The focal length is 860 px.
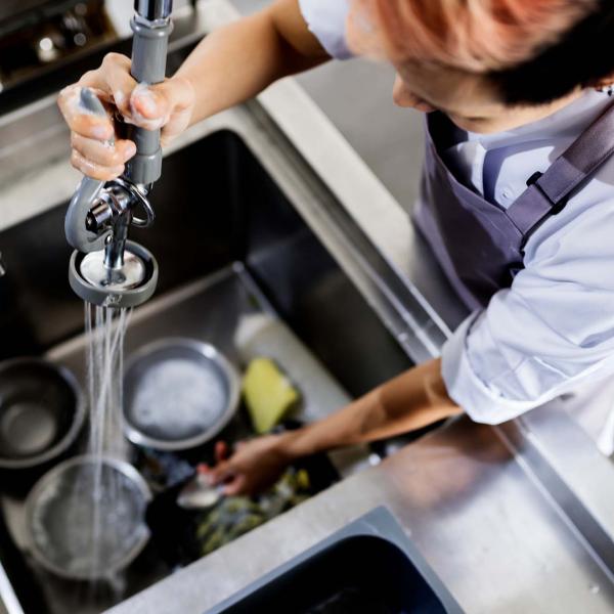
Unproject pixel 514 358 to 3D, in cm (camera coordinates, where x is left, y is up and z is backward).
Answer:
(-21, -5, -88)

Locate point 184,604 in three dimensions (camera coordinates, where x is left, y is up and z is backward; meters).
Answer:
(0.13, -0.31, -0.90)

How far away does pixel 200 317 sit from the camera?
1.50 meters

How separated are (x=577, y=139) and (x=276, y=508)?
680 mm

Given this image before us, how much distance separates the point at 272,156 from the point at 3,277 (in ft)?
1.41

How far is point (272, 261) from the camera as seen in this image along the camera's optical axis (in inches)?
56.0

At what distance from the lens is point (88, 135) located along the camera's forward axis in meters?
0.64

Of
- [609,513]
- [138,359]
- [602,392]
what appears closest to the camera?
[609,513]

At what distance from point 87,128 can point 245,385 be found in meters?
0.81

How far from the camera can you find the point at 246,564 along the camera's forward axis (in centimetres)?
93

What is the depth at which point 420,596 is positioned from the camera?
90cm

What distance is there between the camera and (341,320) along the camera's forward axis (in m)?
1.30

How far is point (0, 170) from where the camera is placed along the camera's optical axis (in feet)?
3.99

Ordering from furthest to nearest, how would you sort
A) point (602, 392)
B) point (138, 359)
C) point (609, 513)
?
point (138, 359) → point (602, 392) → point (609, 513)

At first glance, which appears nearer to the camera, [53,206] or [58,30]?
[53,206]

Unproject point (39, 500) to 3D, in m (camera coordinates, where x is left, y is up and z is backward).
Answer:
(0.39, -0.28, -1.26)

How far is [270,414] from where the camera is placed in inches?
53.5

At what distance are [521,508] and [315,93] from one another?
0.71m

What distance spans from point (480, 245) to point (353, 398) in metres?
0.48

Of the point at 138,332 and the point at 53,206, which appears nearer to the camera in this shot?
the point at 53,206

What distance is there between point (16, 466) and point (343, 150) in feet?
2.15

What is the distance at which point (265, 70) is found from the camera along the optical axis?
3.45 ft
